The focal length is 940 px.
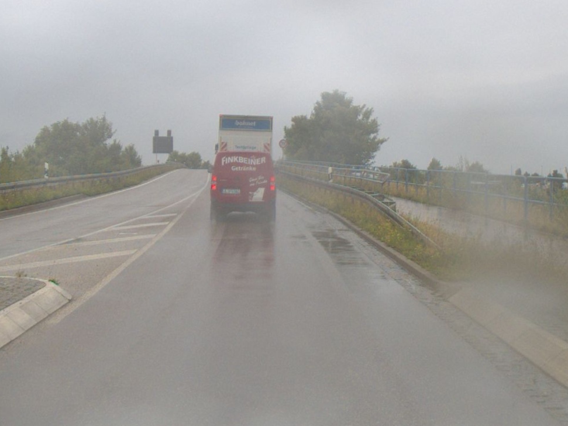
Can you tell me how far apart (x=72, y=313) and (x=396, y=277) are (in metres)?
5.52

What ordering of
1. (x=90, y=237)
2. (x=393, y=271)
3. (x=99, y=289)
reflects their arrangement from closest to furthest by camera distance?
(x=99, y=289)
(x=393, y=271)
(x=90, y=237)

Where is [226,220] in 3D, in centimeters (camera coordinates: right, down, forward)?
(-167, 22, 2712)

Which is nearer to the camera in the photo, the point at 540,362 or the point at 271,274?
the point at 540,362

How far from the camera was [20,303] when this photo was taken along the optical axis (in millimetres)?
9838

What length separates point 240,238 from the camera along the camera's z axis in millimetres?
25581

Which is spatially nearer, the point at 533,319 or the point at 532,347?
the point at 532,347

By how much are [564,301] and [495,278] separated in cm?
251

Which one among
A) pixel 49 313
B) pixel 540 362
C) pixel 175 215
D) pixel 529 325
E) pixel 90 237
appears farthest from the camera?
pixel 175 215

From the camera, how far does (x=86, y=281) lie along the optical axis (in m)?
13.2

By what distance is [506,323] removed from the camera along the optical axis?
31.1 ft

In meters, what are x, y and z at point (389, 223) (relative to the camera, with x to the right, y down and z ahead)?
(2.57, 0.25, 23.13)

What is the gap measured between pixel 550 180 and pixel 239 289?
337 inches

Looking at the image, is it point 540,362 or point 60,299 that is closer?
point 540,362

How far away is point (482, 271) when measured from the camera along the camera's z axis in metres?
13.2

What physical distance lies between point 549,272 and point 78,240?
445 inches

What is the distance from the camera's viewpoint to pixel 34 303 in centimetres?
1000

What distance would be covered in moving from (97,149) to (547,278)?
68365mm

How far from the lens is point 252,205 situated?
25.6 metres

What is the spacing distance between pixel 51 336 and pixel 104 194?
34.8 metres

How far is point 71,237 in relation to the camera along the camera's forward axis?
70.7ft

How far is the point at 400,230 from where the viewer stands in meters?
20.6

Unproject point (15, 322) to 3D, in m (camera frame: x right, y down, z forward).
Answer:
(-2.56, 0.99, 9.02)
